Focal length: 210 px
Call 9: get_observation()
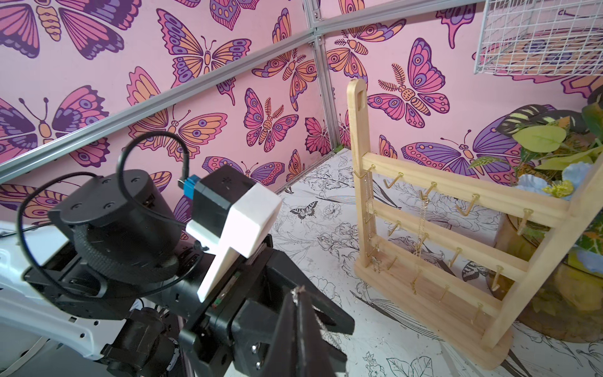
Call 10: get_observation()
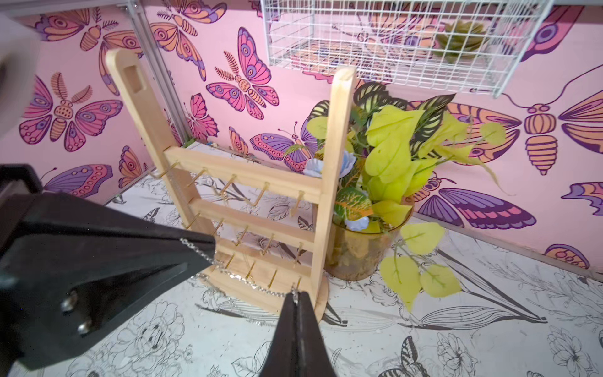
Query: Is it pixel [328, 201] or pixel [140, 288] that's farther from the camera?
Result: pixel [328, 201]
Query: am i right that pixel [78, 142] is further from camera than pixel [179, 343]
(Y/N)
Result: Y
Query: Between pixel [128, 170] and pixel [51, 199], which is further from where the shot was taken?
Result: pixel [128, 170]
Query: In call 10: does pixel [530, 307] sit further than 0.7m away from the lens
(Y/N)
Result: N
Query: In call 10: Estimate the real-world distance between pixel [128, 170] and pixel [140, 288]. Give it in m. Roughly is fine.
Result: about 0.72m
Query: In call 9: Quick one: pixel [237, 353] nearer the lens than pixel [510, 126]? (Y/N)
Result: Y
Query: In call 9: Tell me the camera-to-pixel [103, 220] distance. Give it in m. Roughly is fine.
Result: about 0.14m
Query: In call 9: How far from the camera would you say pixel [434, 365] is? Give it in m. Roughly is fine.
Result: about 0.33m
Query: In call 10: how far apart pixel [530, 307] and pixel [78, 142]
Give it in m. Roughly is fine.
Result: about 1.03m
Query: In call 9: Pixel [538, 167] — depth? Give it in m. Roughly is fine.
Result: about 0.24m
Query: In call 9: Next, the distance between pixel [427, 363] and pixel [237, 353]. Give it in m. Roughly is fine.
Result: about 0.34m
